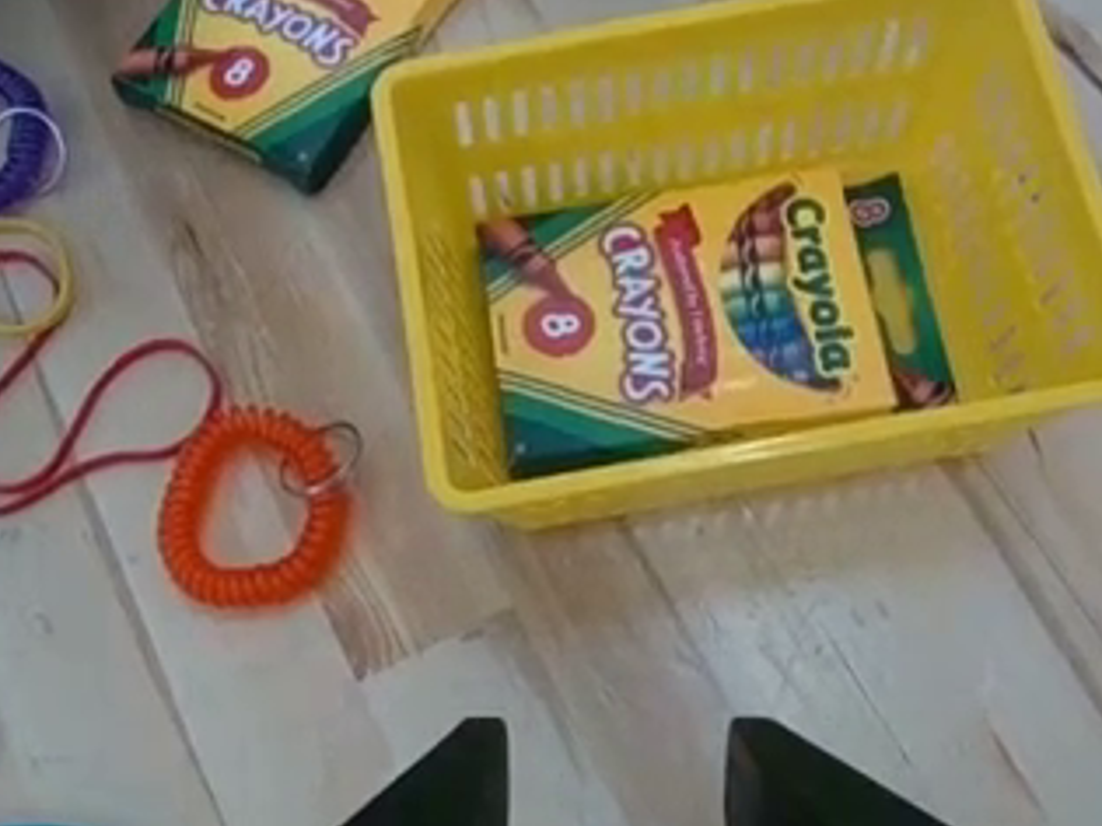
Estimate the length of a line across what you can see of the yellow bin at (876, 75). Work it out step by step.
Actual size ≈ 15.2 cm
Opposite edges: (403, 305), (1099, 182)
Size in pixels = sqrt((1099 - 403)^2 + (305 - 182)^2) = 707 px
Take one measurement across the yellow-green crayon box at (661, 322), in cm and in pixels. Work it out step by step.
Actual size ≈ 9.4 cm
Opposite edges: (499, 352), (864, 286)
Size in pixels = sqrt((864 - 499)^2 + (352 - 286)^2) = 371 px
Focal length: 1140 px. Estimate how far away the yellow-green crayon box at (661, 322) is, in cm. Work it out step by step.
Depth = focal length * actual size / size in pixels = 1140 * 9.4 / 371 = 28.9 cm
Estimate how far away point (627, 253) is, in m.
0.30
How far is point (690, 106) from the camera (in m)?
0.28
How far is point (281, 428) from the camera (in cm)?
30.0
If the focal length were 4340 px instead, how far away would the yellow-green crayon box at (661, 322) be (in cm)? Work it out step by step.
Depth = focal length * actual size / size in pixels = 4340 * 9.4 / 371 = 110.0 cm
